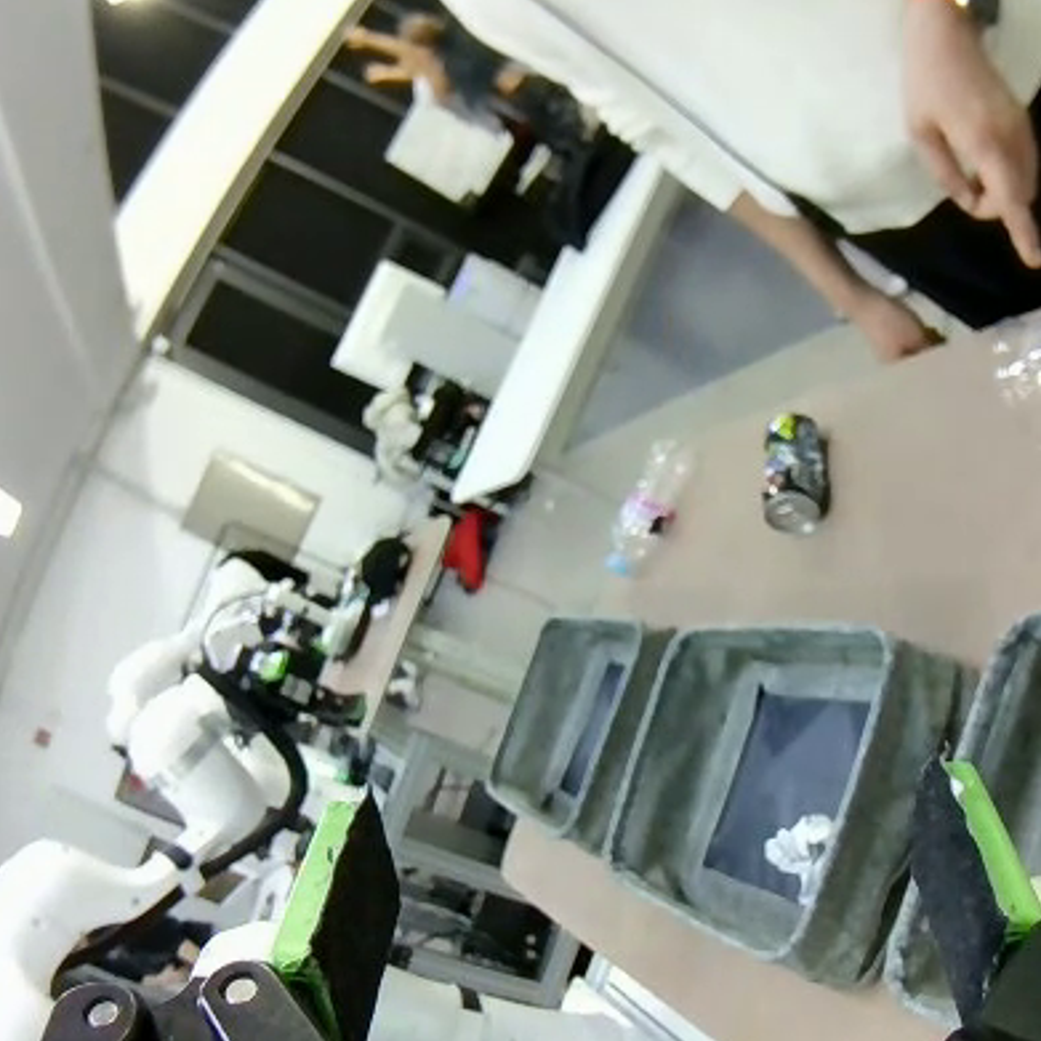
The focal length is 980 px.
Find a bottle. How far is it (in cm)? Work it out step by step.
Location: (645, 512)
Endpoints: (615, 573), (682, 446)
Span in the image = sqrt((682 - 615)^2 + (573 - 446)^2) = 144 px
Physical span: about 17.4 cm
Depth = focal length * physical span / span in the image = 980 * 17.4 / 144 = 118.4 cm
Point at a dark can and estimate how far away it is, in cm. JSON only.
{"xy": [794, 469], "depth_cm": 87.1}
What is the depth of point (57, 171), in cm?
326.9
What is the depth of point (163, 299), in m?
5.346
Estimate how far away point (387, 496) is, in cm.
639.3
